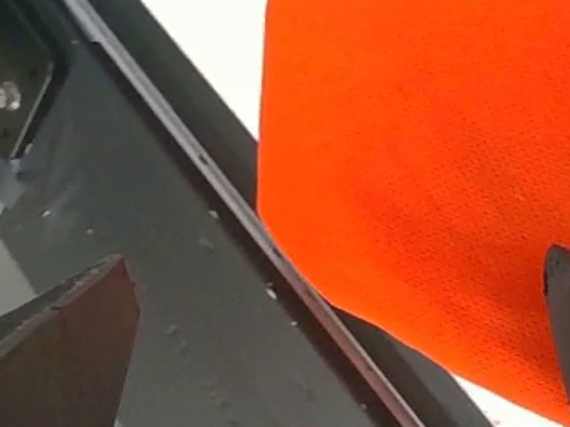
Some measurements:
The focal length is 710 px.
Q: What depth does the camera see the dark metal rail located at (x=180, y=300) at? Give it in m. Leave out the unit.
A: 0.309
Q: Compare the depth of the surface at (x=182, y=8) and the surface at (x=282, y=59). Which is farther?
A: surface at (x=182, y=8)
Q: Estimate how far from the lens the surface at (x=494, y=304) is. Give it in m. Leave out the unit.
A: 0.166
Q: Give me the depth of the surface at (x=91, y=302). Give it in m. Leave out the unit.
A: 0.129
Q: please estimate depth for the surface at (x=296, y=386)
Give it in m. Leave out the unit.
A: 0.281
